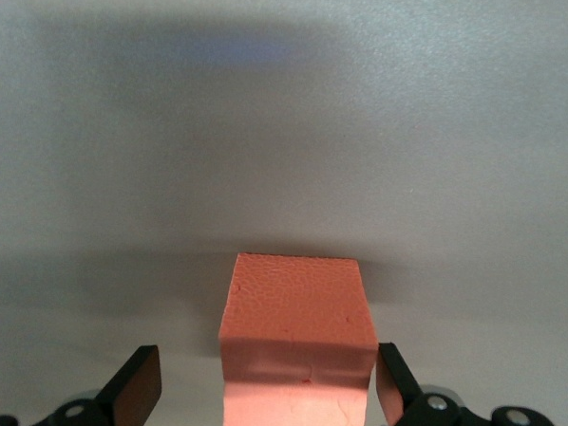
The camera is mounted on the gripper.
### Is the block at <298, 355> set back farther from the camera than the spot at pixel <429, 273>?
No

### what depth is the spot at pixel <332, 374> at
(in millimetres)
135 millimetres

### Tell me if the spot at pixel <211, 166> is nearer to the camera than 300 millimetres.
Yes

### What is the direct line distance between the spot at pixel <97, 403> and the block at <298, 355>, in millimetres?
66 millimetres

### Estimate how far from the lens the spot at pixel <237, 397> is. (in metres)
0.141 metres

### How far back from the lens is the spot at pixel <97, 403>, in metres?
0.112 metres

